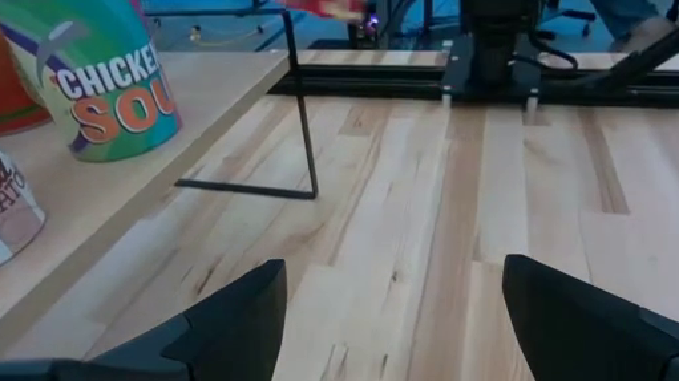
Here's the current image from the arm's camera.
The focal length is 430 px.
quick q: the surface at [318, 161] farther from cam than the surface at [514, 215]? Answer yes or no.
yes

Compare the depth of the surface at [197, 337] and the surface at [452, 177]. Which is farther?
the surface at [452, 177]

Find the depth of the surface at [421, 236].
37.8 cm

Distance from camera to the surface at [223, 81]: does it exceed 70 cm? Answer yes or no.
no

